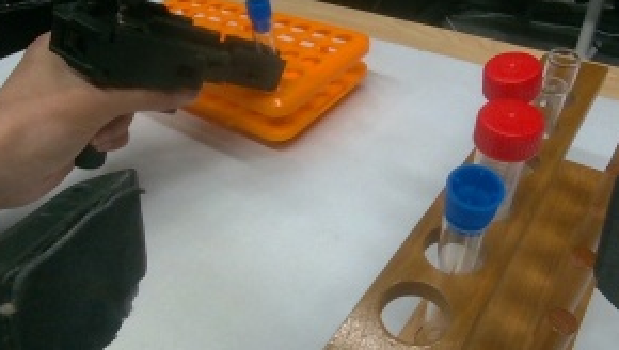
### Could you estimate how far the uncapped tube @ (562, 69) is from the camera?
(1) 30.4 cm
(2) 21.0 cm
2

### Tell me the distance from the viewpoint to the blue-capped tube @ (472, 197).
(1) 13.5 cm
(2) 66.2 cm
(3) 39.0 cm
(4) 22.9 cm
1

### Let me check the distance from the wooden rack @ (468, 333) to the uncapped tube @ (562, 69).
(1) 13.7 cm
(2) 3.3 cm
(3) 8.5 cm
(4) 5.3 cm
1

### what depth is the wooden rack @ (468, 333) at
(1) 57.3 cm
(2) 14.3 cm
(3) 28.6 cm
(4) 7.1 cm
2

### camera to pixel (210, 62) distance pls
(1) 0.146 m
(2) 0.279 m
2

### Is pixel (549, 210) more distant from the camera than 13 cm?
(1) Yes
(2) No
1

